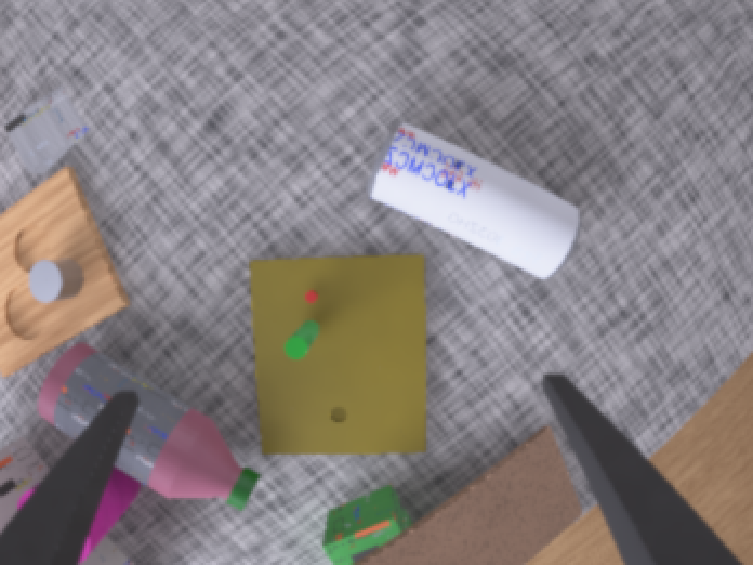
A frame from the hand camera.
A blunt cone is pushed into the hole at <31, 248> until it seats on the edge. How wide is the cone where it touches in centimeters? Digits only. 3.9
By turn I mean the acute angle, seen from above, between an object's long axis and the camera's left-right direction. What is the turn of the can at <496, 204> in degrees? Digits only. 24
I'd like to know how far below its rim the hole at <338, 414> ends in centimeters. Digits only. 0.4
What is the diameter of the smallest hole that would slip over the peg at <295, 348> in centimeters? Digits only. 1.3
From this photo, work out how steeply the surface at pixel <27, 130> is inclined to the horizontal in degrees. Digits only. 21
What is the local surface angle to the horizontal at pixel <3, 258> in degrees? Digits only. 1
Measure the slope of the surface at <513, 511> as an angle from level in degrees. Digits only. 23
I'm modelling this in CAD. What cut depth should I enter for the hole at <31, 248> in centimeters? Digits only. 0.6
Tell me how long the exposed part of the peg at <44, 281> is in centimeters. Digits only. 3.1
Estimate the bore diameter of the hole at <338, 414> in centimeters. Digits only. 1.2
